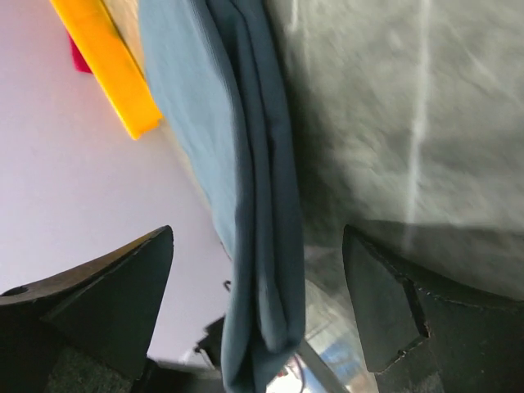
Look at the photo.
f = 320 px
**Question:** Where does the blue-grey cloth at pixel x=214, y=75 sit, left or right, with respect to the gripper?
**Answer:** left

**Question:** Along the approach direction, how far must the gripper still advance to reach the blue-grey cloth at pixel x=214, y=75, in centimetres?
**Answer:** 2.6

